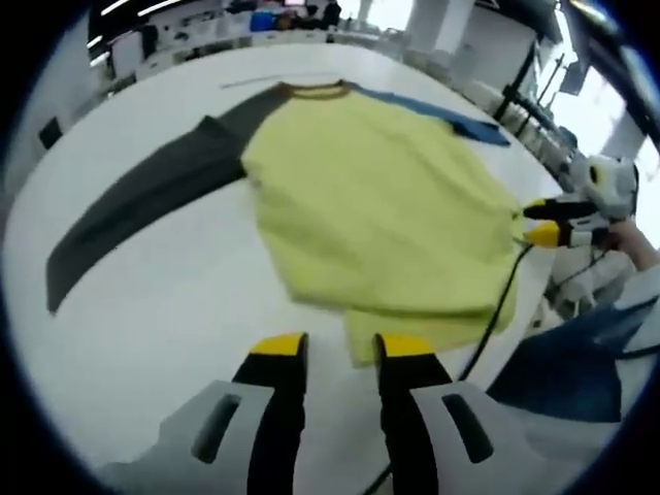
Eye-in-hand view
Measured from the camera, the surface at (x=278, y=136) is 213 millimeters away.
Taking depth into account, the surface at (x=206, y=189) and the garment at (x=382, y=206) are 155 millimeters apart.
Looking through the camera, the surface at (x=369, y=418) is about 99 millimeters away.
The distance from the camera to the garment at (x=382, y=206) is 175 millimeters.
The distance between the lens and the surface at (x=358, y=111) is 280 millimeters.
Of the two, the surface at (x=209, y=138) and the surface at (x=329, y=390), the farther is the surface at (x=209, y=138).
